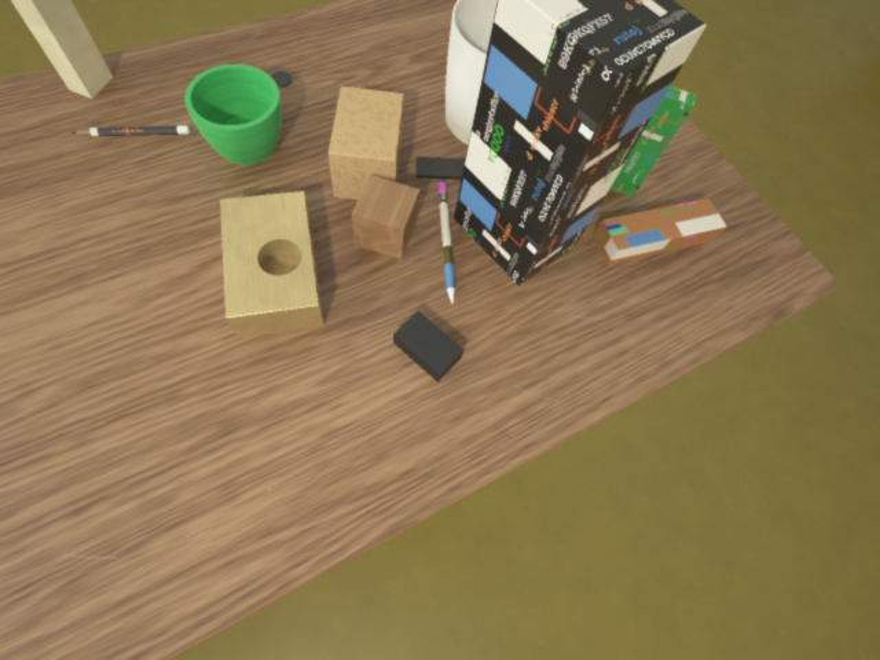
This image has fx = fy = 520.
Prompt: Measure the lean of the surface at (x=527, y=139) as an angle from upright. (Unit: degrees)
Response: Approximately 0°

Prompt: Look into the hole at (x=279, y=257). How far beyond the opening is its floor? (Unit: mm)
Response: Approximately 22 millimetres

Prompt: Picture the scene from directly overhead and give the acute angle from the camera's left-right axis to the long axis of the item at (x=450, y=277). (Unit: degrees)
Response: Approximately 86°

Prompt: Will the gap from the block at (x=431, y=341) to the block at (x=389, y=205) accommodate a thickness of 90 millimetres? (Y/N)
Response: N

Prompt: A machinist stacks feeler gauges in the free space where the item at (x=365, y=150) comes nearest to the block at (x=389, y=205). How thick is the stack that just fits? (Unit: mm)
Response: Approximately 6 millimetres

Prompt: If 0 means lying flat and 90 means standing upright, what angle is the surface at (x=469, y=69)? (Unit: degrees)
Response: Approximately 89°

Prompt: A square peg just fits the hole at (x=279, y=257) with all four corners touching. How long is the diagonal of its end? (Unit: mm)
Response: Approximately 31 millimetres

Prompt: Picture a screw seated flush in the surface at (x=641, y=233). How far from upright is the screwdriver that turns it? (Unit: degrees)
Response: Approximately 0°

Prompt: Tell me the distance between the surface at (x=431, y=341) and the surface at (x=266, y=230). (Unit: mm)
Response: Approximately 148 millimetres

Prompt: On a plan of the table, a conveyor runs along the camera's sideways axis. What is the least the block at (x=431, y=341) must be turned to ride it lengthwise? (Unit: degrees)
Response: Approximately 42°

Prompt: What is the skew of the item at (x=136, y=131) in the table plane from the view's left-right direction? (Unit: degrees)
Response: Approximately 8°

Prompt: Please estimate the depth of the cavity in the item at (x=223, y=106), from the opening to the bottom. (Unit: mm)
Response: Approximately 43 millimetres

